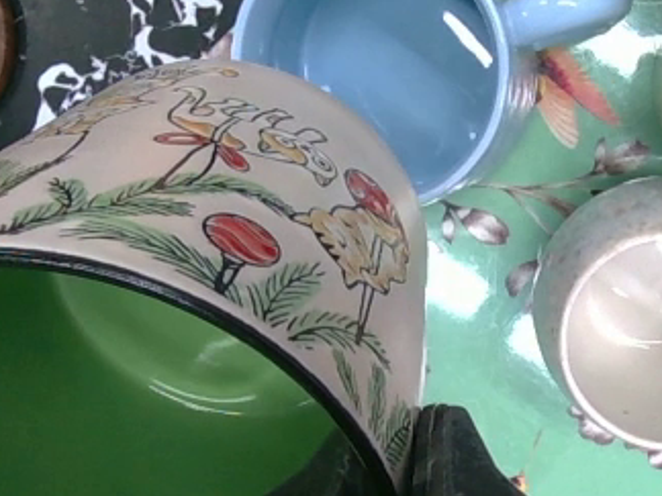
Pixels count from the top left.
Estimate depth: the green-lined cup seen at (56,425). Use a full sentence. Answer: The camera sees the green-lined cup seen at (56,425) at a depth of 18.0 centimeters.
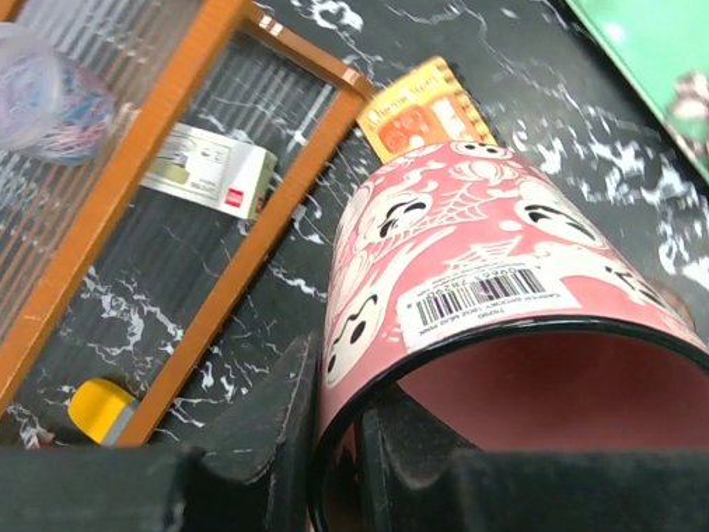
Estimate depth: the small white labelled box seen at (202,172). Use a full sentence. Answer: The camera sees the small white labelled box seen at (202,172) at a depth of 41.4 centimeters.
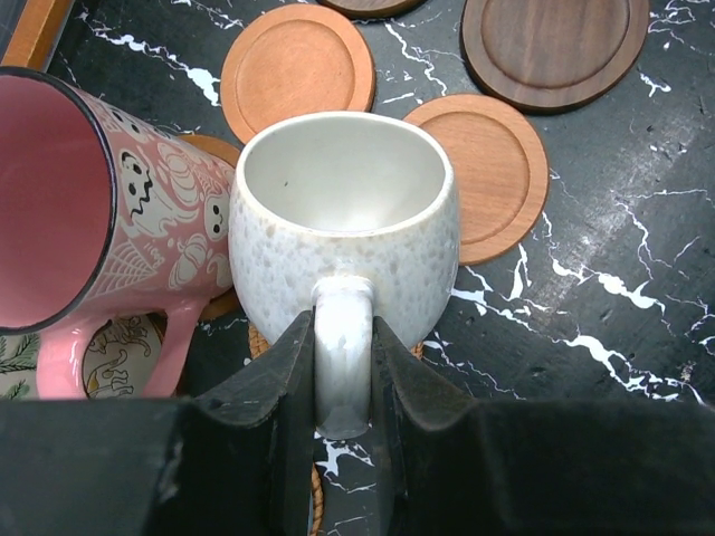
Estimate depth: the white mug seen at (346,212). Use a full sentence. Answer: The camera sees the white mug seen at (346,212) at a depth of 20.8 centimeters.
